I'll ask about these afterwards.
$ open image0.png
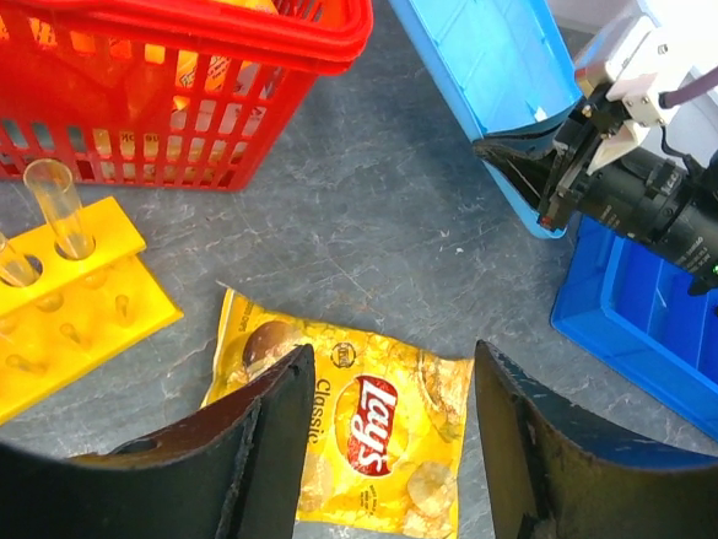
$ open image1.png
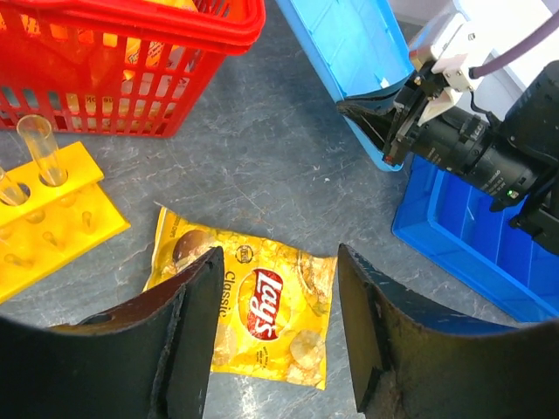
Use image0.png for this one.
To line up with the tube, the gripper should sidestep left.
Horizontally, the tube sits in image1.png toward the left.
